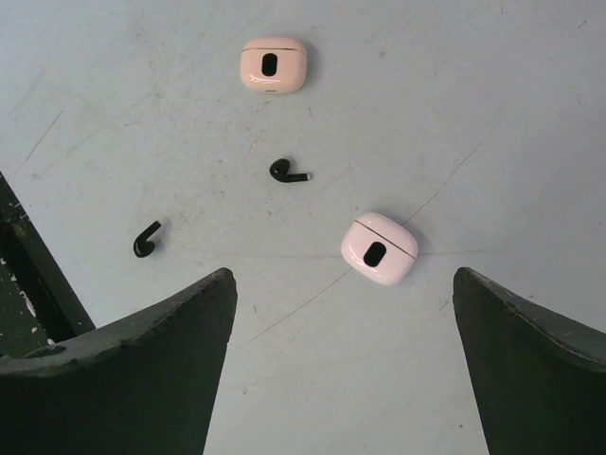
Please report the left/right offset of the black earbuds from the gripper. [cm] About 4.4 centimetres left.
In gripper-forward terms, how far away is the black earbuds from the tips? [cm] 16.3 centimetres from the fingertips.
